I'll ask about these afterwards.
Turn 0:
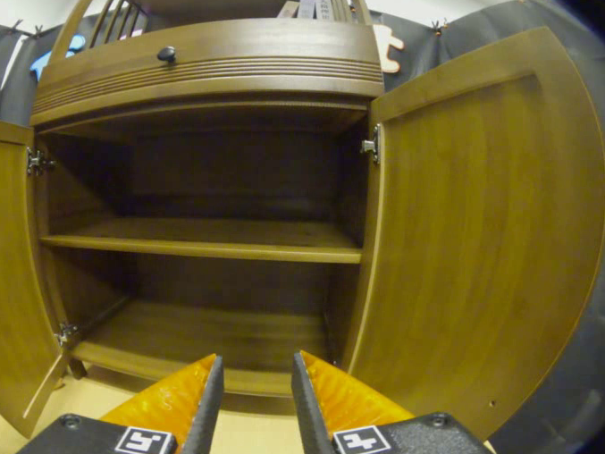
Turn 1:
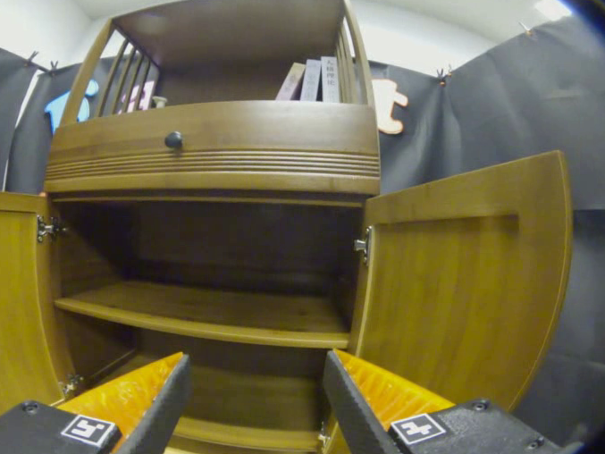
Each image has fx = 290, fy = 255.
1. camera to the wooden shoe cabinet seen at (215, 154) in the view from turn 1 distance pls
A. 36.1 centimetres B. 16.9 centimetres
A.
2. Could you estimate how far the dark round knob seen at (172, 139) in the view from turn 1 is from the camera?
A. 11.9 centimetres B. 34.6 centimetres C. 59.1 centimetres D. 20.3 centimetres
B.
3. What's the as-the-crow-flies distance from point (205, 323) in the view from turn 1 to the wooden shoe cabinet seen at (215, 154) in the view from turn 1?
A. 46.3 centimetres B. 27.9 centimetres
B.
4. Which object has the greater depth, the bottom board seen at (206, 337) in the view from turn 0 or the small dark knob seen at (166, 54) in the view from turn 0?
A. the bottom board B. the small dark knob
A.
